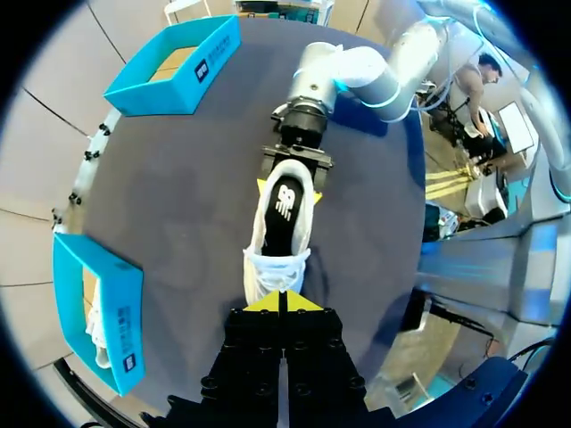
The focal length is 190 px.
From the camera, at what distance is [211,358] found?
32.7 cm

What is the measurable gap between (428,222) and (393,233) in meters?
0.70

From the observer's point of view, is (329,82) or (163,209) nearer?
(329,82)

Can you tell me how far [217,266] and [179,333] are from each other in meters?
0.21

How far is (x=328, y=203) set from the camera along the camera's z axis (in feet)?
1.26

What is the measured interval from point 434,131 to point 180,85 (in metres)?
2.12

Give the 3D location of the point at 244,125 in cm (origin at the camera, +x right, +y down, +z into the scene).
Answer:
(-9.2, -21.7, 39.6)

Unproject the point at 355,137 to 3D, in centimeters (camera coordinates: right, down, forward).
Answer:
(17.3, -19.6, 40.7)

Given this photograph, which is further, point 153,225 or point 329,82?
point 153,225

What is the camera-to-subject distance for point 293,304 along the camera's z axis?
0.10 metres

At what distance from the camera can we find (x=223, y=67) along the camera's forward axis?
0.42 m

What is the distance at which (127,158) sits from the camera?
14.68 inches

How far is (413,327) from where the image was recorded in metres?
0.74

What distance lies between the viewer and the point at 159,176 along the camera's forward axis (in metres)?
0.37

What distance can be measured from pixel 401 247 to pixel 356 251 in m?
0.12

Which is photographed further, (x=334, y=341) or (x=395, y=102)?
(x=395, y=102)

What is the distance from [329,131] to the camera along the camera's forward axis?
1.327 ft
